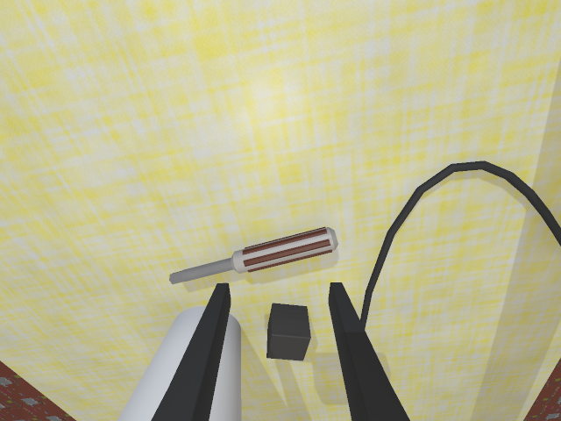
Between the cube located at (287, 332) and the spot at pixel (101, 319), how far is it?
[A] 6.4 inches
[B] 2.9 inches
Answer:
[A] 6.4 inches
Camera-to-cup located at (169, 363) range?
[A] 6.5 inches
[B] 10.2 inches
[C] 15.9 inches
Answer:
[A] 6.5 inches
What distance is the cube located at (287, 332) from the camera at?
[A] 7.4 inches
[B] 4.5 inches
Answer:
[A] 7.4 inches
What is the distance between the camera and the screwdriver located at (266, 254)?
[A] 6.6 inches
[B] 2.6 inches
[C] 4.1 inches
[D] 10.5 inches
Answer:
[A] 6.6 inches
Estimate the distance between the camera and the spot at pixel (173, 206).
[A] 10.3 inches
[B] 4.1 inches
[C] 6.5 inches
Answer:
[C] 6.5 inches
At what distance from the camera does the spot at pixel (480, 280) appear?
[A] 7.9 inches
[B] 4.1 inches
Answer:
[A] 7.9 inches
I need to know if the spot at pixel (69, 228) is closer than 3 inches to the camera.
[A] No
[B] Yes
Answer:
[A] No
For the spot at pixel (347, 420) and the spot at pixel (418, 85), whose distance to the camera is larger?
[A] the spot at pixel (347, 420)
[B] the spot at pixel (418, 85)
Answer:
[A] the spot at pixel (347, 420)
